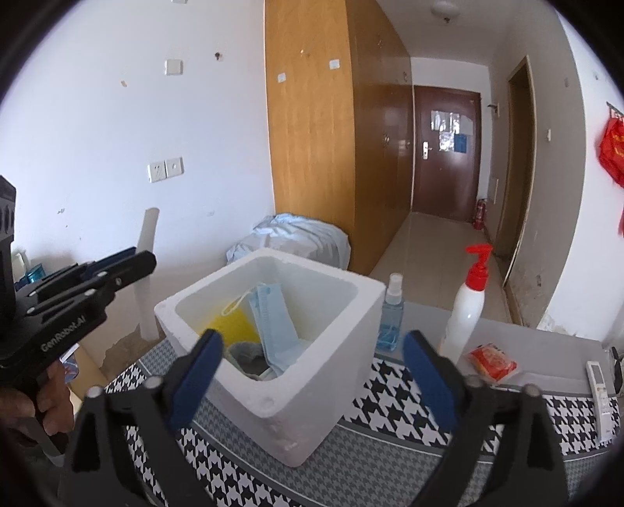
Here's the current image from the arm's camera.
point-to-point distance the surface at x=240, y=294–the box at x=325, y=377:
0.5 ft
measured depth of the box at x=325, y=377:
0.5 ft
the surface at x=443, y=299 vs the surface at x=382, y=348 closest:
The surface at x=382, y=348
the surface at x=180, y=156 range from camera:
3.0 ft
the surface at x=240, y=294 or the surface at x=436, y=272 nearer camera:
The surface at x=240, y=294
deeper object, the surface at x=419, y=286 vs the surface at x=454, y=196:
The surface at x=454, y=196
